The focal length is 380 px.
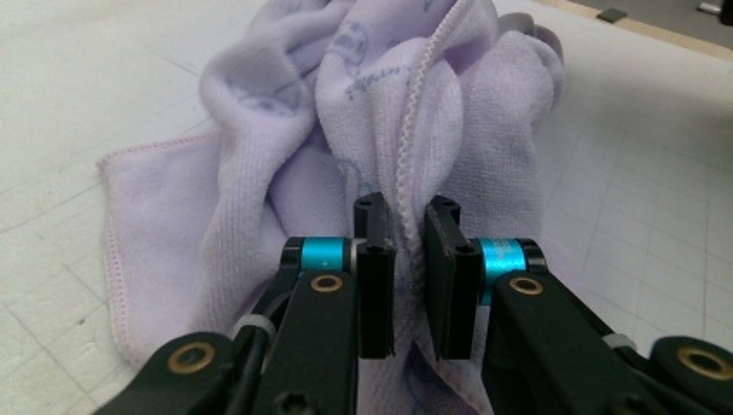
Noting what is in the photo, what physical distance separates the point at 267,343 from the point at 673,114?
0.322 meters

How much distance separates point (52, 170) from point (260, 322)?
172 mm

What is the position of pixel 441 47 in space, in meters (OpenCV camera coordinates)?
(0.025, -0.054, 0.127)

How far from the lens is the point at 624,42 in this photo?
0.344 metres

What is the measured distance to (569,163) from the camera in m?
0.215

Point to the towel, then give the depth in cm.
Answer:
(433,111), 12.0 cm

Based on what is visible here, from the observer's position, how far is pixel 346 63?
151mm

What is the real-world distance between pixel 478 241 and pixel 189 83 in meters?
0.216

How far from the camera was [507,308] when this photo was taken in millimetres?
64

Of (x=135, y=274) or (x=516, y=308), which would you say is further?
(x=135, y=274)

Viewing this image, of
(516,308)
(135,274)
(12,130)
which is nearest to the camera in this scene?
(516,308)

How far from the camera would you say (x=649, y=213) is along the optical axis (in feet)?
0.635

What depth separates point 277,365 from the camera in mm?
52

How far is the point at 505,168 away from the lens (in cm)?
12.0

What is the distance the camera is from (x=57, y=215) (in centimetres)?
15.8

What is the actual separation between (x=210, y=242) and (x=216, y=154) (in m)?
0.091

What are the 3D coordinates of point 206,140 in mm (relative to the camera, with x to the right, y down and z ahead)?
(-84, -35, 196)

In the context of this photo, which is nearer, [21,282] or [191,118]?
[21,282]
